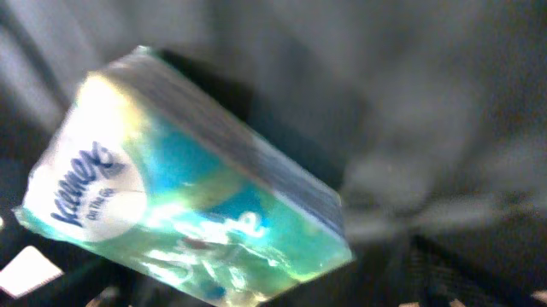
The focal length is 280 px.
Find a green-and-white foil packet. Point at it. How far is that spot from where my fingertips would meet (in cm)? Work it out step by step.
Where the fingertips would meet: pixel (272, 252), depth ≈ 9.5 cm
Green-and-white foil packet: pixel (164, 188), depth ≈ 6.2 cm
Ahead = object depth - fingertip depth = 6.2 - 9.5 = -3.3 cm
Right of the fingertips ≈ -2.4 cm
Down from the fingertips ≈ -2.6 cm
Distance = √(ahead² + right² + down²) = √((-3.3)² + (-2.4)² + (-2.6)²) = 4.8 cm
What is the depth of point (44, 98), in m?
0.079
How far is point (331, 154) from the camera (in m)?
0.088
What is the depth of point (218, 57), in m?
0.073
